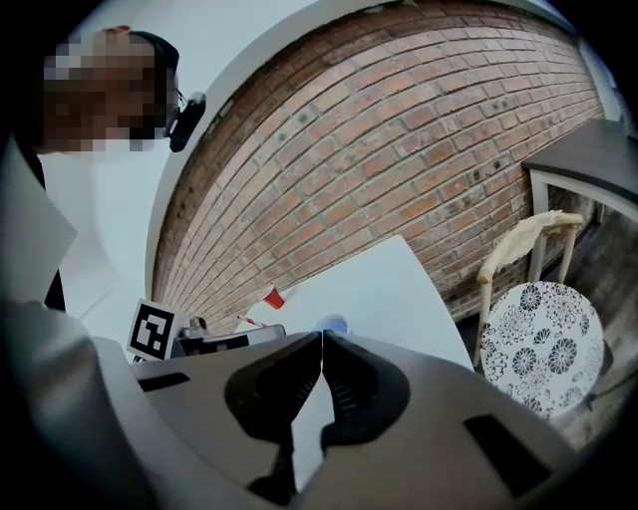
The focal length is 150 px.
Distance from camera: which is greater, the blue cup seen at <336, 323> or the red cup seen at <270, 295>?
red cup
